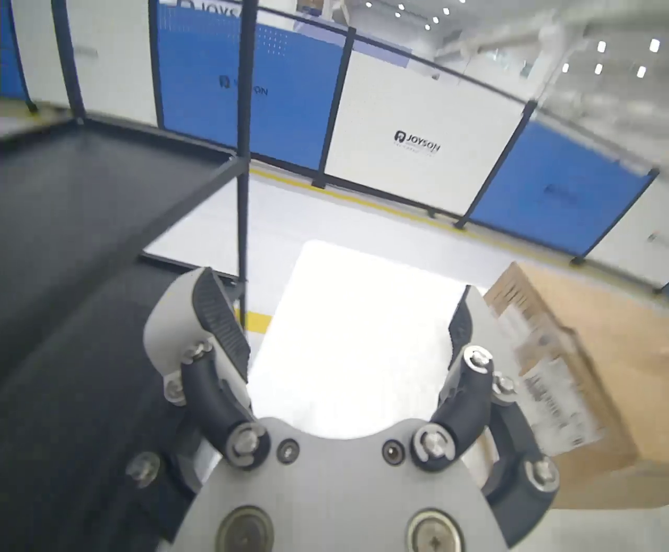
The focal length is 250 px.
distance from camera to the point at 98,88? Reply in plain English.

The depth is 1.90 m.

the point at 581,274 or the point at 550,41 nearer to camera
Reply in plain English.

The point at 550,41 sits closer.

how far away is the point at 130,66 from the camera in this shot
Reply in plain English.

Somewhere near 1.80 m.

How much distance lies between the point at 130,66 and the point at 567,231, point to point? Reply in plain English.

About 4.19 m, straight-line.

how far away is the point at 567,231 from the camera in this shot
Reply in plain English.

Approximately 2.44 m.

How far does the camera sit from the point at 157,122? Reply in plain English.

I'd say 2.05 m.

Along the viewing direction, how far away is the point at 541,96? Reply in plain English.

It's 1.97 m away.

